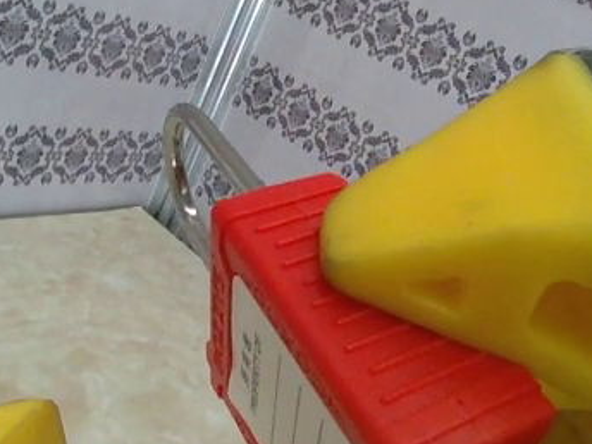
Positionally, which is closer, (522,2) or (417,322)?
(417,322)

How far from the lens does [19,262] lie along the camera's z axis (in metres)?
0.660

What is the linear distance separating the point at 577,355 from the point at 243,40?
0.795 metres

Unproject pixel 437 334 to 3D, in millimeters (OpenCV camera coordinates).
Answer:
(16, 12, 75)

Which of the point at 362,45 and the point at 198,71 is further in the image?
the point at 198,71

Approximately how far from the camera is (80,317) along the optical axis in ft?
2.050

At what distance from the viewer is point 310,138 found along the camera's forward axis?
80.0 cm

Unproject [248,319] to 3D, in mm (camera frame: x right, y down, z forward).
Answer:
(-6, 12, 87)

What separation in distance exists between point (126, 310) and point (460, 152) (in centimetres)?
62.4

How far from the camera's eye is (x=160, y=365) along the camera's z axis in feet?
2.019

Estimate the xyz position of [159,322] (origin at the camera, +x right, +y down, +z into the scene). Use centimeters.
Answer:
(-13.4, 9.8, 67.3)

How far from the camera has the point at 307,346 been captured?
0.243 ft

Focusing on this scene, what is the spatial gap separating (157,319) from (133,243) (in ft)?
0.476

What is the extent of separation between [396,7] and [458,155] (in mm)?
691

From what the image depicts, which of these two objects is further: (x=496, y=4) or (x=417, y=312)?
(x=496, y=4)

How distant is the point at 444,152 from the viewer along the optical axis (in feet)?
0.263

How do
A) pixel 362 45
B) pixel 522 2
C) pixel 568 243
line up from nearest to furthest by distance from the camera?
pixel 568 243, pixel 522 2, pixel 362 45

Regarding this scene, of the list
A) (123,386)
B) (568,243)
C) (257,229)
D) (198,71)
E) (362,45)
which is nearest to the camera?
(568,243)

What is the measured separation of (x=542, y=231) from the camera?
0.212ft

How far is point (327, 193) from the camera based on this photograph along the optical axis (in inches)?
3.59

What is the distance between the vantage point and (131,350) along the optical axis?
2.021 feet

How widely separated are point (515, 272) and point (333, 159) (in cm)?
72.3

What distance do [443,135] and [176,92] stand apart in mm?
779
